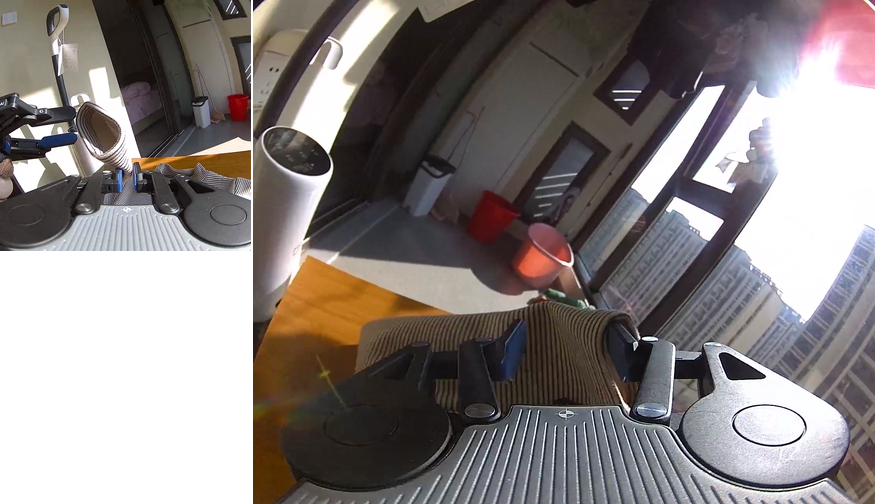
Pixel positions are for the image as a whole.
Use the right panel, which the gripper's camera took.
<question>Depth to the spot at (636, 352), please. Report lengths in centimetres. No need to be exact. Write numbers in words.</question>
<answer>ten centimetres</answer>
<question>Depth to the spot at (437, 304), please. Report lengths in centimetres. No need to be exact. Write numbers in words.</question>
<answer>one hundred twenty-one centimetres</answer>
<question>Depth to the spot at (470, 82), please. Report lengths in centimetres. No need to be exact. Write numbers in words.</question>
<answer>one hundred eighty-one centimetres</answer>
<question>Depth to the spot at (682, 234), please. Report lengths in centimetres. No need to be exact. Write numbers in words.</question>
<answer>one hundred fifty-nine centimetres</answer>
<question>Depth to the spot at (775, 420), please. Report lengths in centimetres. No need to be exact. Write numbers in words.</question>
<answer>five centimetres</answer>
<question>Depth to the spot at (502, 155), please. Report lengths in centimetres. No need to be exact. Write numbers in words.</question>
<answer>two hundred ten centimetres</answer>
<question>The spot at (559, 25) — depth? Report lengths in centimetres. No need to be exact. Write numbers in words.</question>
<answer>one hundred seventy-three centimetres</answer>
